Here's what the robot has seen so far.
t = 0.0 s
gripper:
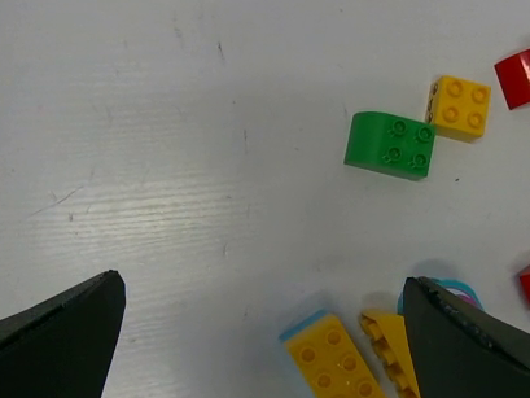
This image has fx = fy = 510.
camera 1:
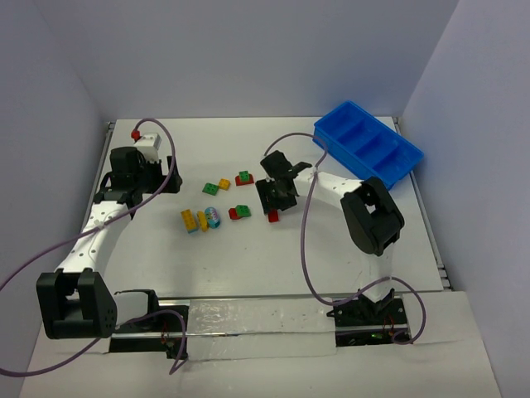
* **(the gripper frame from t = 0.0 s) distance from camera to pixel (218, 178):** 0.30m
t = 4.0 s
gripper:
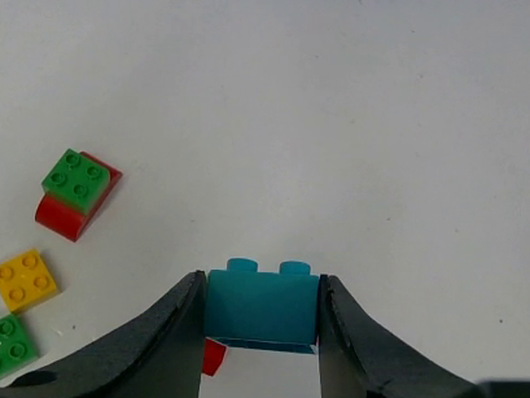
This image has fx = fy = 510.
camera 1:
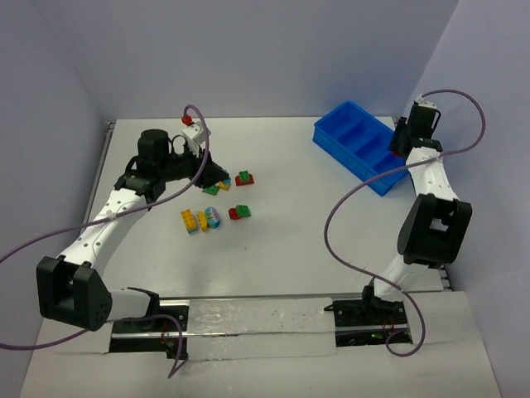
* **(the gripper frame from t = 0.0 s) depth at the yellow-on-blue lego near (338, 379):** 0.26m
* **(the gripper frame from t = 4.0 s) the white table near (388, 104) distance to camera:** 0.48m
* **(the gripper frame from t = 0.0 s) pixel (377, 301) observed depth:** 0.30m
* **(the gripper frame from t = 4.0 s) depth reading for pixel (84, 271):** 0.36m
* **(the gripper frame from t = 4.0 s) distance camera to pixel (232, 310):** 0.14m
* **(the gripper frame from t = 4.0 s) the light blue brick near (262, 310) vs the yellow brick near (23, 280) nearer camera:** the light blue brick
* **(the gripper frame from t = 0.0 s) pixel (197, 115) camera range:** 0.31m
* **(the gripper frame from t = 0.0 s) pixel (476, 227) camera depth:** 0.32m
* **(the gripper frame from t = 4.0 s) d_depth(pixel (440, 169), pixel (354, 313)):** 0.37m
